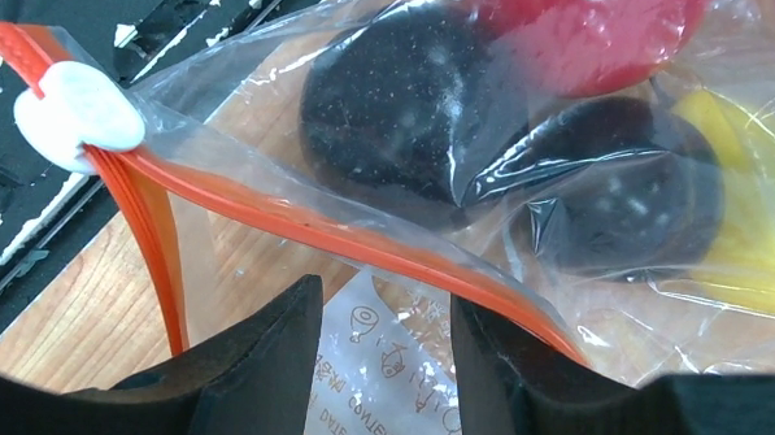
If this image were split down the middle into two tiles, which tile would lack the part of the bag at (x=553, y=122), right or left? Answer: left
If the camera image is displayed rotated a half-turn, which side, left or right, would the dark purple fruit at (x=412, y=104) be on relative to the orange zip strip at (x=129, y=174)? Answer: left
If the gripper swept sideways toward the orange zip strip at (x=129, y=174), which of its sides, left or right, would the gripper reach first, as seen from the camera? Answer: right
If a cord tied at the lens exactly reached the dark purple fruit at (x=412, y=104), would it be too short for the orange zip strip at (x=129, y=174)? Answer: no
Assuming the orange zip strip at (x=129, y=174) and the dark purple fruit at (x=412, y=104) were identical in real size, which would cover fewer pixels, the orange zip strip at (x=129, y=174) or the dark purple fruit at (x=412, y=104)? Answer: the dark purple fruit
